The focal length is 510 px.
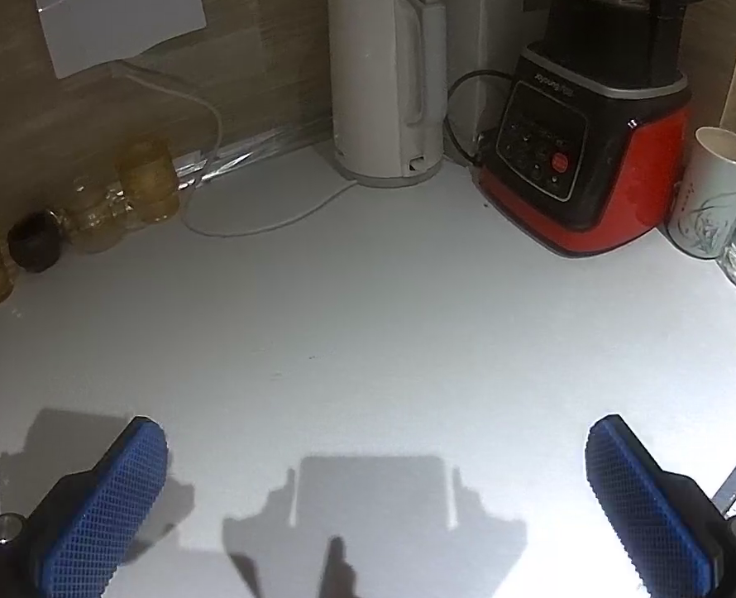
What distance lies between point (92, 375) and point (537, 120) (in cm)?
51.8

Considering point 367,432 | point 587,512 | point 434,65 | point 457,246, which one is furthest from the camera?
point 457,246

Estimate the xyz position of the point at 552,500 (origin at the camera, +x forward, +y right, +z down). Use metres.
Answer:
(0.333, 0.134, 0.148)

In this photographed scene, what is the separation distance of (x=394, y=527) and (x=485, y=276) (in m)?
0.271

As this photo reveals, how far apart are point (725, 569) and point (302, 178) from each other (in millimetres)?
649

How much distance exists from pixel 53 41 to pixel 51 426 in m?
0.396

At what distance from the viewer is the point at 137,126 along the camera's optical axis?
1.903ft

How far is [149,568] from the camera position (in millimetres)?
308

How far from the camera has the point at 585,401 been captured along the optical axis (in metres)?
0.390

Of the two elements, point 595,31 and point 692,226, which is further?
point 692,226

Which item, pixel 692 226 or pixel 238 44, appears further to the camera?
pixel 238 44

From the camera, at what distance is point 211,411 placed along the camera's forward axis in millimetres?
408

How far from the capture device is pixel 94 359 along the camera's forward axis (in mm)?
453

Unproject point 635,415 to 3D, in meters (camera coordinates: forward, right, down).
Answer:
(0.374, 0.222, 0.099)

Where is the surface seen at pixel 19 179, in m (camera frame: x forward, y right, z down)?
(0.527, -0.447, -0.148)

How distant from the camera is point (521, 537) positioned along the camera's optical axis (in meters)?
0.316

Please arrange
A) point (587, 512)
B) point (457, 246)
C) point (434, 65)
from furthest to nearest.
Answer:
point (457, 246) → point (434, 65) → point (587, 512)

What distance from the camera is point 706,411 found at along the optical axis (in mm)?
366

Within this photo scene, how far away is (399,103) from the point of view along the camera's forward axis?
548mm

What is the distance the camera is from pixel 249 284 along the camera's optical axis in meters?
0.516

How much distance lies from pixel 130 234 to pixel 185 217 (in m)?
0.077

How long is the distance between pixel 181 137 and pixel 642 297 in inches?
23.39

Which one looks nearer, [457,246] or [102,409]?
[102,409]
